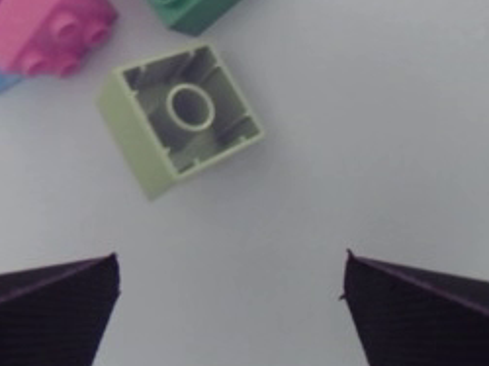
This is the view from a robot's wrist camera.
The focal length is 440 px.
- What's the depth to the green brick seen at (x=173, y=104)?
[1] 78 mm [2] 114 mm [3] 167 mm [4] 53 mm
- 2
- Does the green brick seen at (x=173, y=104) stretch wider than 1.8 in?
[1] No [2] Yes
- 1
